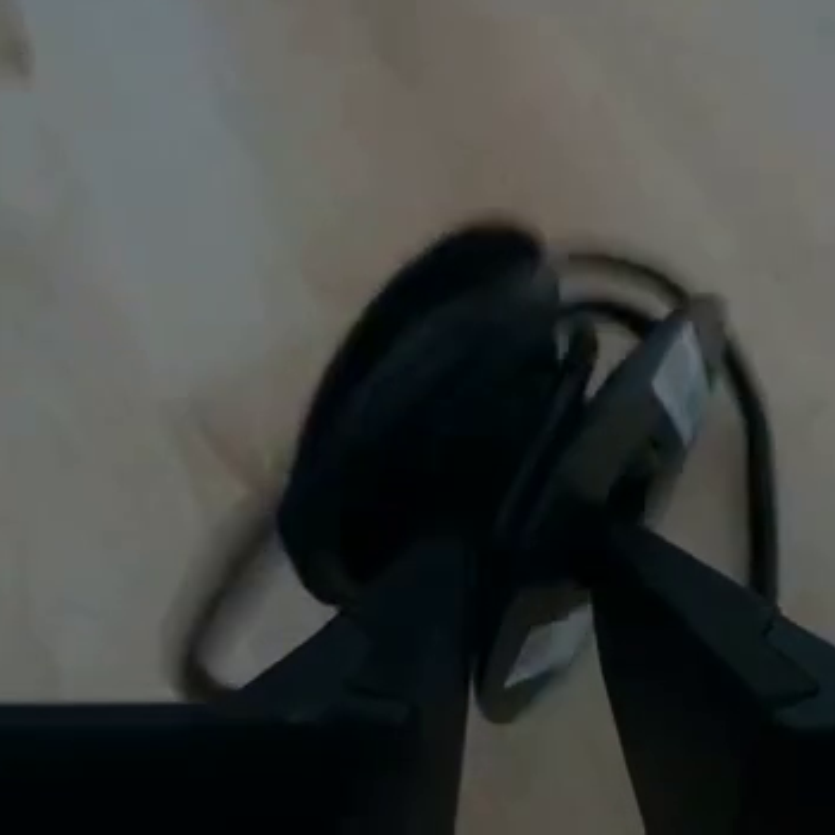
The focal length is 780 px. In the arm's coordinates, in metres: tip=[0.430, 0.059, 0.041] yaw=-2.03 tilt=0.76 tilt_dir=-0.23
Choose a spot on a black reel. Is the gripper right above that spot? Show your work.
Black reel: pixel (467, 434)
Going straight down, the gripper lands at: (535, 543)
Offset right in the image ~ -0.007 m
Offset up in the image ~ 0.012 m
Image right, in the arm's axes = (cos(yaw), sin(yaw)) = (cos(-2.03), sin(-2.03)) = (-0.443, -0.896)
Image up, in the arm's axes = (-sin(yaw), cos(yaw)) = (0.896, -0.443)
Move = offset right * image right + offset up * image up = -0.007 * (-0.443, -0.896) + 0.012 * (0.896, -0.443) = (0.014, 0.001) m
Target = tip + move = (0.430, 0.059) + (0.014, 0.001) = (0.444, 0.060) m
Length of the move = sqrt(0.014**2 + 0.001**2) = 0.014 m
Lined up (within 0.02 m)? 0.014 < 0.02, so yes
